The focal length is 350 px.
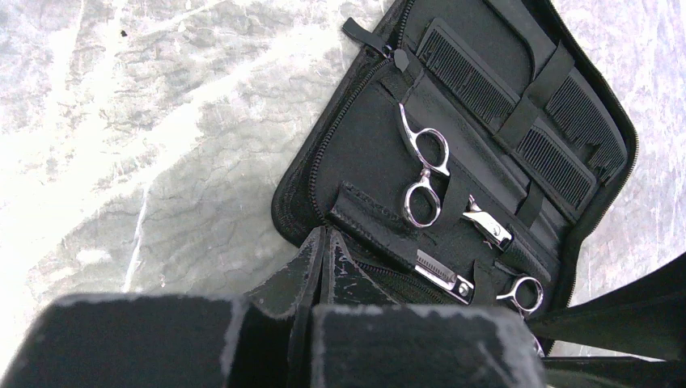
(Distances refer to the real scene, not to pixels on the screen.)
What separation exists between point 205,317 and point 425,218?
16.5 cm

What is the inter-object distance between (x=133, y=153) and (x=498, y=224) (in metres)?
0.196

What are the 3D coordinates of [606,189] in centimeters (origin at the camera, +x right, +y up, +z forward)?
(19.8, 0.5, 25.9)

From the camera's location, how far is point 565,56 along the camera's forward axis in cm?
24.3

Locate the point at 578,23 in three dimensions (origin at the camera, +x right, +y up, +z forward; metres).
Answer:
(0.228, 0.166, 0.333)

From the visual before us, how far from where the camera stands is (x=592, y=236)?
0.305 meters

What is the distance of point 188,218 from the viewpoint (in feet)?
0.439

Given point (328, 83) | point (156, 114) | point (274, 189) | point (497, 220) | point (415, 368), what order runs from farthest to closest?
point (497, 220) → point (328, 83) → point (274, 189) → point (156, 114) → point (415, 368)

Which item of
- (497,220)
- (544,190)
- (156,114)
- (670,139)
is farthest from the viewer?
(670,139)

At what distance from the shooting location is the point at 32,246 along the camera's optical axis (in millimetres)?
109

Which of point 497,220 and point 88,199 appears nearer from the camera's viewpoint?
point 88,199

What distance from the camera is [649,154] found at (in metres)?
0.396

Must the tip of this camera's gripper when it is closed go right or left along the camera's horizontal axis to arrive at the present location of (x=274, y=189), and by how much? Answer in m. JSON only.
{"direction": "left", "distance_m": 0.023}

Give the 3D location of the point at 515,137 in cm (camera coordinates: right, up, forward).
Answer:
(11.2, 3.8, 22.5)

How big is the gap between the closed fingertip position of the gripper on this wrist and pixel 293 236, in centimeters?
1.6

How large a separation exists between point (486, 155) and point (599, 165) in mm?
105

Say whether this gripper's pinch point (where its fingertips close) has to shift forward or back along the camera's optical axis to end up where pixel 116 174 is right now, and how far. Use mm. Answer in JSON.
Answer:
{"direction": "back", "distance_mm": 27}

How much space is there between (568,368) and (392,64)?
0.605 feet

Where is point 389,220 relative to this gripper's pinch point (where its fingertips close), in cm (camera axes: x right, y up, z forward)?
(3.0, 0.6, 2.4)

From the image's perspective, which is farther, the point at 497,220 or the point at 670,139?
the point at 670,139

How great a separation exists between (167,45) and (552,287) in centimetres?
27.2

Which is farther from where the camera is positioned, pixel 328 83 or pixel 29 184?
pixel 328 83

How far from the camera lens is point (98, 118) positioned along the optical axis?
121mm

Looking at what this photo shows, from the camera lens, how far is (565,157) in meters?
0.243

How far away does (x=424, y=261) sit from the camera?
183 mm

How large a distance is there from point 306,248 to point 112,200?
7.0 centimetres

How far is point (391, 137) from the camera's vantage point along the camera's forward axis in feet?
0.602
